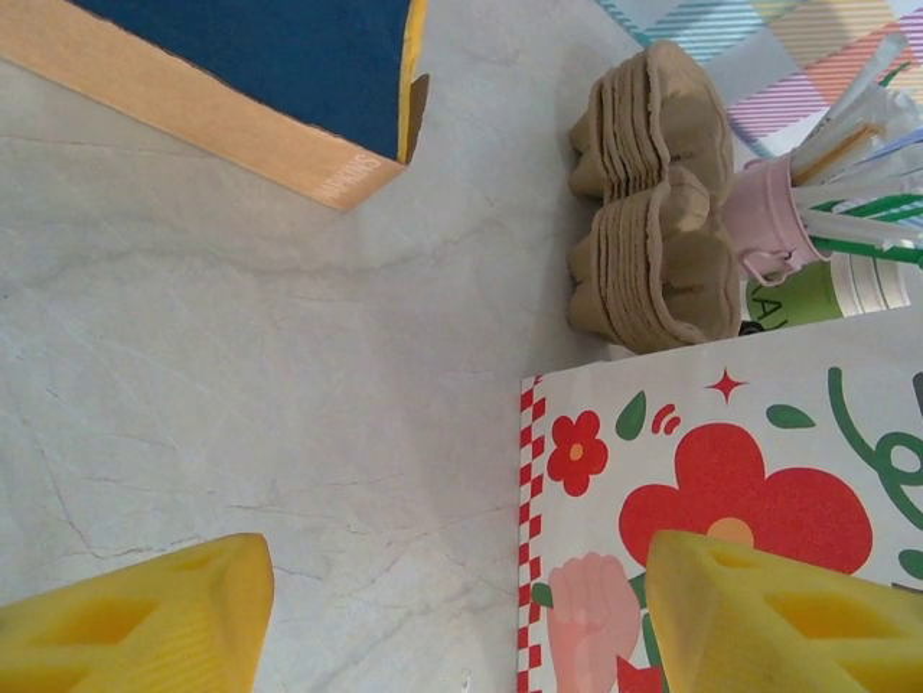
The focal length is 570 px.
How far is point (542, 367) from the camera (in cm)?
37.7
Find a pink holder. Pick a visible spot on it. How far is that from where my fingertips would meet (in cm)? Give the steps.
Where the fingertips would meet: at (458, 562), depth ≈ 9.3 cm
Pink holder: at (770, 241), depth ≈ 43.9 cm
Ahead = object depth − fingertip depth = 43.9 − 9.3 = 34.6 cm
Right of the fingertips ≈ 24.7 cm
Down from the fingertips ≈ -11.8 cm
Distance = √(ahead² + right² + down²) = √(34.6² + 24.7² + (-11.8)²) = 44.1 cm
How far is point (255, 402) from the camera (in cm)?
25.1
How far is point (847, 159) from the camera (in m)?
0.378
